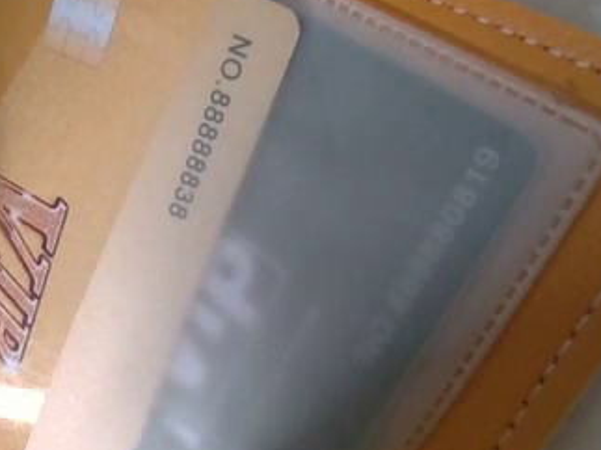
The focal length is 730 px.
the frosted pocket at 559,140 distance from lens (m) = 0.077
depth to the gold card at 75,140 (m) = 0.100
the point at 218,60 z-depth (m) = 0.092
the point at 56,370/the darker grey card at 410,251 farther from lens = point at 56,370
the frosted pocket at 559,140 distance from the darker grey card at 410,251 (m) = 0.019
